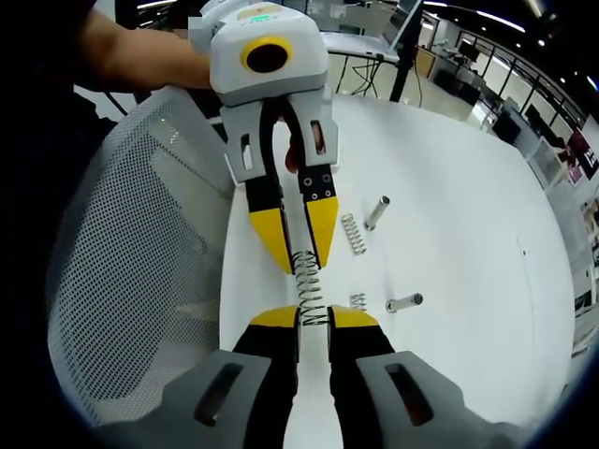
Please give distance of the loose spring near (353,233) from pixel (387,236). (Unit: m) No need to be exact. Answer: 0.05
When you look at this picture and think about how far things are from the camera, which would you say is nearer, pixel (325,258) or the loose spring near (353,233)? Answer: pixel (325,258)
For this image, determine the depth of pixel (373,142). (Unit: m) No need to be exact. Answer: 0.35
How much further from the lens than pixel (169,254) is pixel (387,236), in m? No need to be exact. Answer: 0.05
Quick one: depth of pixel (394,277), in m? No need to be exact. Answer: 0.22
